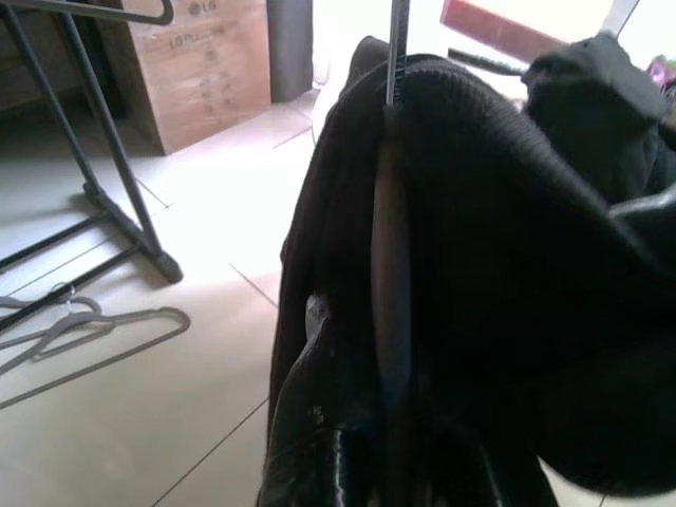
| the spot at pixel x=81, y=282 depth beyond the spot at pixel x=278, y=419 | 845mm. |
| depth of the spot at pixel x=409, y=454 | 63mm. |
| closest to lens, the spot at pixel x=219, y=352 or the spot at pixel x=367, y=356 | The spot at pixel x=367, y=356. |
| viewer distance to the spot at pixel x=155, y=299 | 917mm. |
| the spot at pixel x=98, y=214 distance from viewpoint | 1012mm. |
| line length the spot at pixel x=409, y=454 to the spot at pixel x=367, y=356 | 16mm. |
